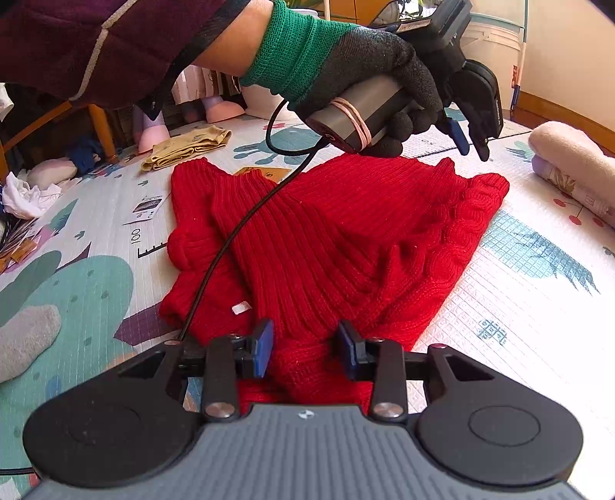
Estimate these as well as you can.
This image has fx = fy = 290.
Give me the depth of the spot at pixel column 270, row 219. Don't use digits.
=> Twenty-five centimetres.
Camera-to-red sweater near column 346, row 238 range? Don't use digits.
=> Twenty-two centimetres.
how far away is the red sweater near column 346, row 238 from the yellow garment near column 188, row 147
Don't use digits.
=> Forty-six centimetres.
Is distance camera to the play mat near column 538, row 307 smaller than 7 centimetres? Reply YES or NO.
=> NO.
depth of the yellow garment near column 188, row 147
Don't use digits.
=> Fifty-three centimetres.
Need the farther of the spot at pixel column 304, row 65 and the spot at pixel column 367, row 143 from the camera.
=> The spot at pixel column 367, row 143.
